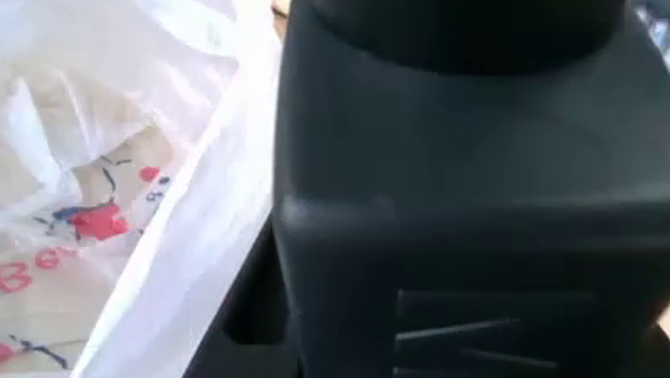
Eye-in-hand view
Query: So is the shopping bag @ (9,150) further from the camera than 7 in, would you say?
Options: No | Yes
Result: Yes
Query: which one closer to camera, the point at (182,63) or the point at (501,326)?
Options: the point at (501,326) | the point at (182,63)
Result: the point at (501,326)
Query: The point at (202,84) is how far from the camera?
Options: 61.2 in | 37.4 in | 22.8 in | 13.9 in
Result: 13.9 in
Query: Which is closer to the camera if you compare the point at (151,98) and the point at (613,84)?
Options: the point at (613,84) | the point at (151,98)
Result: the point at (613,84)
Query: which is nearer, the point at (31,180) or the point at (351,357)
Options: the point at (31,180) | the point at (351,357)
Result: the point at (351,357)
